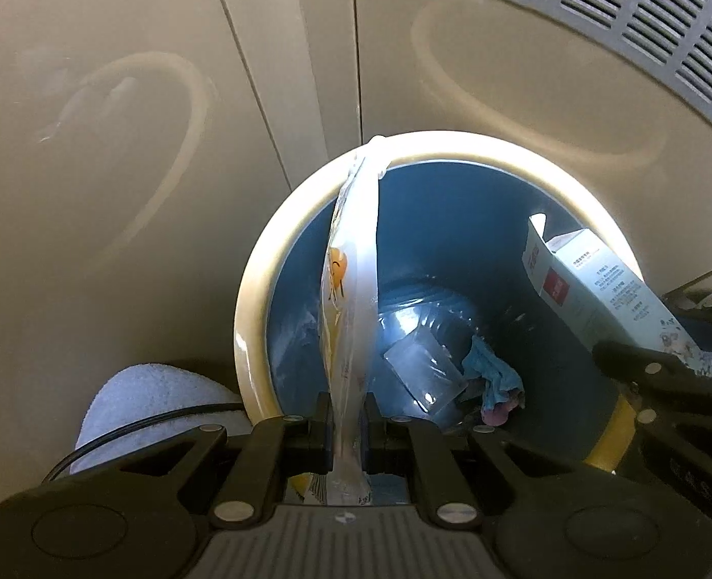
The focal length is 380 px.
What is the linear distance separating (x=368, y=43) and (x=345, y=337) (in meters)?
0.201

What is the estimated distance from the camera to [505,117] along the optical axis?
0.224m

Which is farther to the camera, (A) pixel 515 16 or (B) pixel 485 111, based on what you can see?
(B) pixel 485 111

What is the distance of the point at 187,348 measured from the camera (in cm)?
30.3

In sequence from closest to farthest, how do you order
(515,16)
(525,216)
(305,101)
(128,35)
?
(128,35) → (515,16) → (525,216) → (305,101)

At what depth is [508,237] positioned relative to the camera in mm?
289

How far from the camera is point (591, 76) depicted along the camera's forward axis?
156 mm

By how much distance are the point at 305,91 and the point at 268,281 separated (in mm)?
180

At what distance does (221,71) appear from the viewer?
0.197m

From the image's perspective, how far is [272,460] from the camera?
7.6cm

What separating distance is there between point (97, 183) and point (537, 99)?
25.2 cm

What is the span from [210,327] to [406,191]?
207mm

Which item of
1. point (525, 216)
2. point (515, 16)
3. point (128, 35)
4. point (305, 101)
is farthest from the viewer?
point (305, 101)

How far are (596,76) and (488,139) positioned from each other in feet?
0.293

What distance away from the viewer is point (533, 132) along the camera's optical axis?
22.3 cm

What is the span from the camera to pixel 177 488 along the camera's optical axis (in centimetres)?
6.0

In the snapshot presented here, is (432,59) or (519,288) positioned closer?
(432,59)

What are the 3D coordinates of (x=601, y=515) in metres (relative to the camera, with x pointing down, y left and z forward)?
(0.040, -0.045, 0.049)

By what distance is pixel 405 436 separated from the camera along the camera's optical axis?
0.098 metres

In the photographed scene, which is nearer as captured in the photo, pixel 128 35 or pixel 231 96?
pixel 128 35

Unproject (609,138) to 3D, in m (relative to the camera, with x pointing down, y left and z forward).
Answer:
(-0.097, -0.160, 0.187)

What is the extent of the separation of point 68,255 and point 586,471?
0.719ft

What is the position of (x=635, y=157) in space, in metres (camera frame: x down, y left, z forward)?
(-0.088, -0.179, 0.185)
